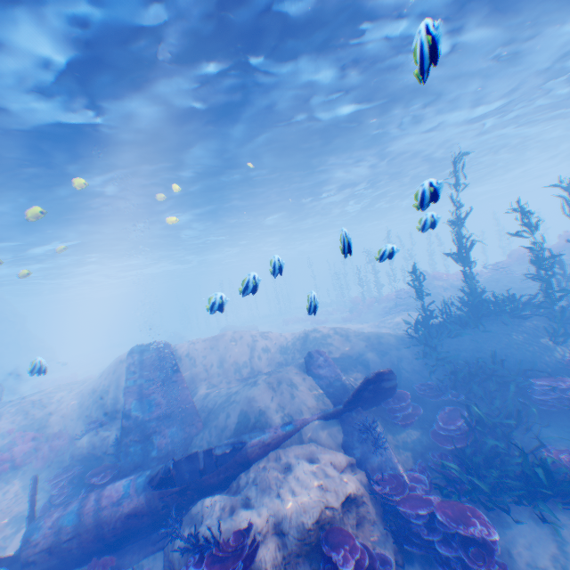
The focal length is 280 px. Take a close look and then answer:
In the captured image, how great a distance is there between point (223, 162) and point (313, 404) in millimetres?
13796

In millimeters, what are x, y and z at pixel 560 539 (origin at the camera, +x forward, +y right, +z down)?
(5840, 5648, 5210)

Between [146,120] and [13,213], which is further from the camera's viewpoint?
[13,213]

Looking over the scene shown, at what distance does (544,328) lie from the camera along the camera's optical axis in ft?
32.8

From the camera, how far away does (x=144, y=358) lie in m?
12.3

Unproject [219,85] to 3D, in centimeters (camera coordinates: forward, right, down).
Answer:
(1036, -238, -724)

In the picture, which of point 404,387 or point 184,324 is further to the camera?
point 184,324

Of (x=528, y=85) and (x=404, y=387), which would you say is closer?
(x=404, y=387)

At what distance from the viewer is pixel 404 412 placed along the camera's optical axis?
31.4ft

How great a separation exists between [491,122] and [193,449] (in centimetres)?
2525

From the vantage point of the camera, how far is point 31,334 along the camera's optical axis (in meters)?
41.8

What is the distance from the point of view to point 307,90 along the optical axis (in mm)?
11680

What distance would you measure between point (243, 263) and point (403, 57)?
66.8m

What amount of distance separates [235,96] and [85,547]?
14.6 m

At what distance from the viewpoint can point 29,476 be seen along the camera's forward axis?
445 inches

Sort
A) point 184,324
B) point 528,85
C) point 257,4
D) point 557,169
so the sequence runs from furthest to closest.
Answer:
point 184,324 → point 557,169 → point 528,85 → point 257,4

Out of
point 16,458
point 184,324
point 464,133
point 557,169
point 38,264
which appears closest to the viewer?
point 16,458

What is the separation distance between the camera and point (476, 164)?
2861 cm

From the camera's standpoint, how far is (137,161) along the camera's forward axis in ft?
46.8

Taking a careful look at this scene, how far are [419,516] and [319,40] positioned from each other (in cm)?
1355

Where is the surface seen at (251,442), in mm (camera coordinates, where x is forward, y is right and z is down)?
(8141, -954, 4490)

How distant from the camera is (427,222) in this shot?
6.37 m

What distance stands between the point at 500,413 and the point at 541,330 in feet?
13.5
